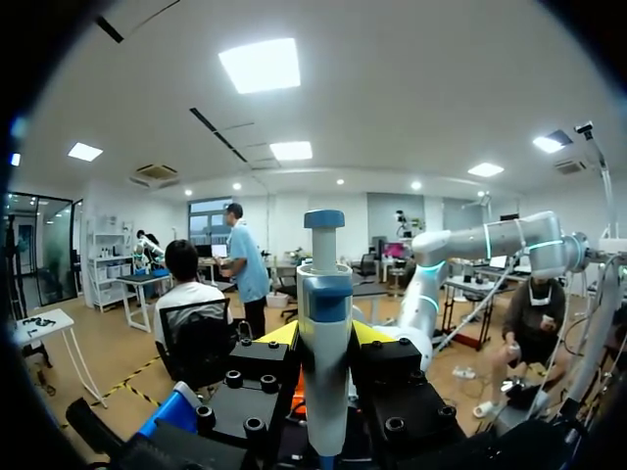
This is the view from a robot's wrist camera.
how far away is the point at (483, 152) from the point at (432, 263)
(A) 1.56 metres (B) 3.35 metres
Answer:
B
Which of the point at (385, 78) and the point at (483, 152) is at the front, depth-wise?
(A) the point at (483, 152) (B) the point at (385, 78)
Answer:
B
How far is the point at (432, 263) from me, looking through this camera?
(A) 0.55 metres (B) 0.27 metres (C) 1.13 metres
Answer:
A
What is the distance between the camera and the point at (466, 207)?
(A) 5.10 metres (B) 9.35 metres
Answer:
A
